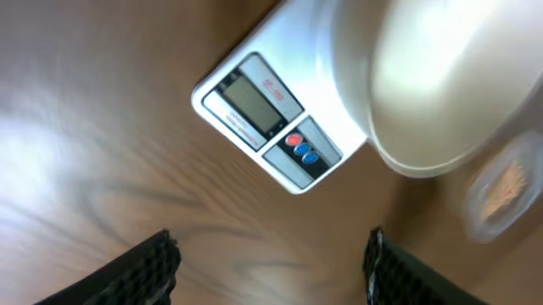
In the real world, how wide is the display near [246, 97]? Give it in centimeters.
2.0 cm
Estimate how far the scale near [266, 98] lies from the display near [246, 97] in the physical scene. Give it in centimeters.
1.6 cm
